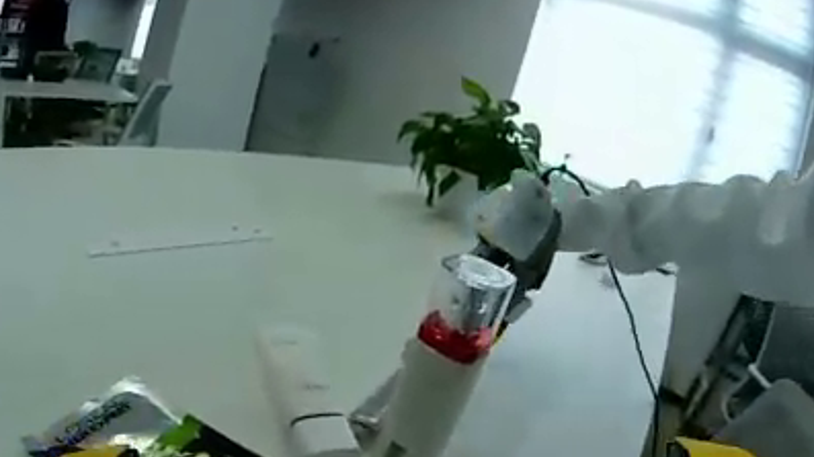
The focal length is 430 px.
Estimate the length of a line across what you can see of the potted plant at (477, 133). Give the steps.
True size ≈ 29.5 cm
Edge pixels: (413, 164), (515, 116)
Size in the image = sqrt((515 - 413)^2 + (164 - 116)^2) = 113 px
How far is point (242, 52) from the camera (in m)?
2.672
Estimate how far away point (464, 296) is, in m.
0.230
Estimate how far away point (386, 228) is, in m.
0.860
